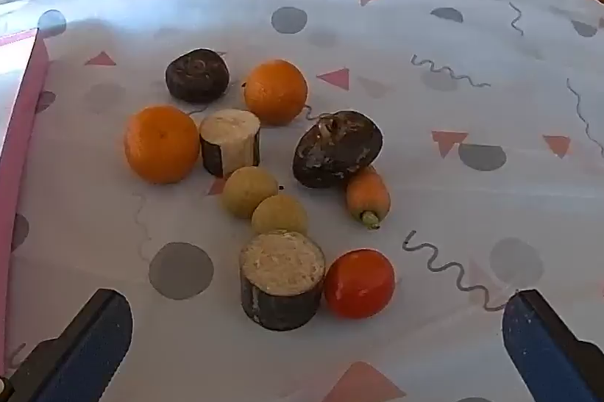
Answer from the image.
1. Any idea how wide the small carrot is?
Approx. 2.2cm.
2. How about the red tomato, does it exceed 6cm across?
No.
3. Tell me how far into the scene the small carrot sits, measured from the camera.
Approx. 21.7cm.
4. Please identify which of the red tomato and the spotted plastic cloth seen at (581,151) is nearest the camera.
The red tomato.
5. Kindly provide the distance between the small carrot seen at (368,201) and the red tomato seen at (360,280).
Approx. 5.2cm.
